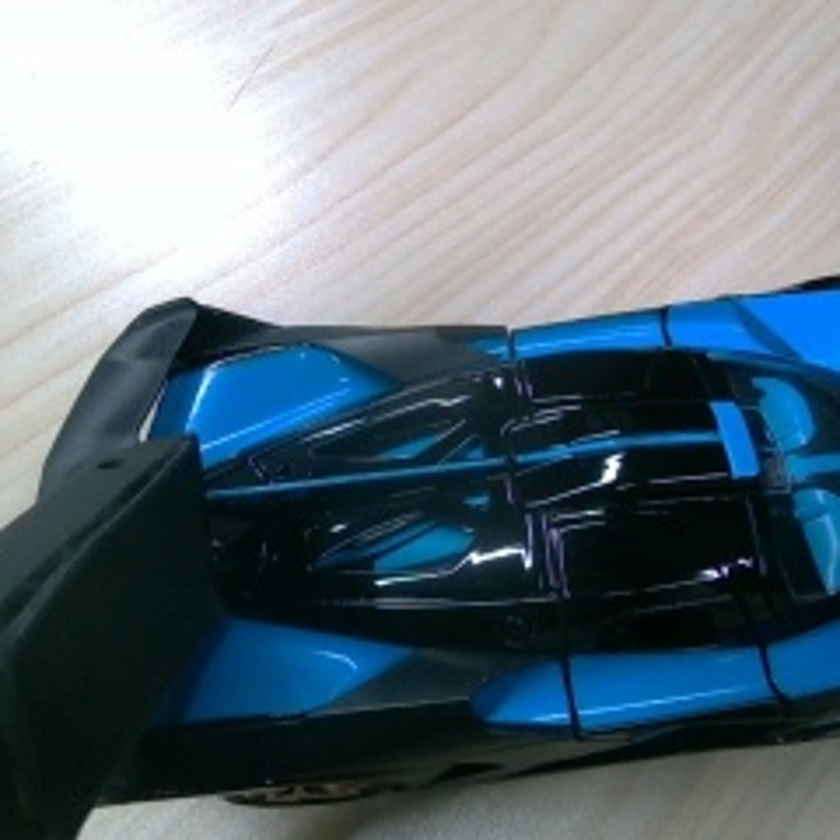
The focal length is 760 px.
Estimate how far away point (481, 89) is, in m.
0.194
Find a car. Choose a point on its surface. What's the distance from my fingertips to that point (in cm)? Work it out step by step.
Where the fingertips would meet: pixel (540, 470), depth ≈ 11.4 cm
Car: pixel (554, 516), depth ≈ 8.8 cm
Forward = object depth - fingertip depth = 8.8 - 11.4 = -2.6 cm
Right of the fingertips ≈ -0.1 cm
Down from the fingertips ≈ 0.4 cm
Straight-line distance = √(forward² + right² + down²) = √((-2.6)² + (-0.1)² + 0.4²) = 2.6 cm
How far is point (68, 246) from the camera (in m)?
0.167
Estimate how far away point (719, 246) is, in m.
0.164
